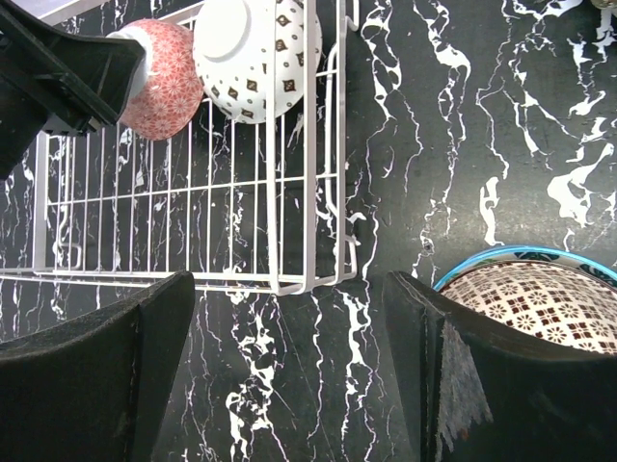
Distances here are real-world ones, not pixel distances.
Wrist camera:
**I want to know how far point x=108, y=94 is from point x=381, y=27. A rough figure will do. Tell me briefly.**
Close to 237 mm.

**Camera-to-point x=243, y=161 range? A rough figure will do. Tell me briefly.**
It's about 395 mm away.

**Check which of point x=381, y=27 and point x=488, y=277 is farther from the camera. Tell me briefly.**
Point x=381, y=27 is further away.

**Tell me the distance between the camera and point x=498, y=244. A rough figure will do. Tell me briefly.**
Close to 288 mm.

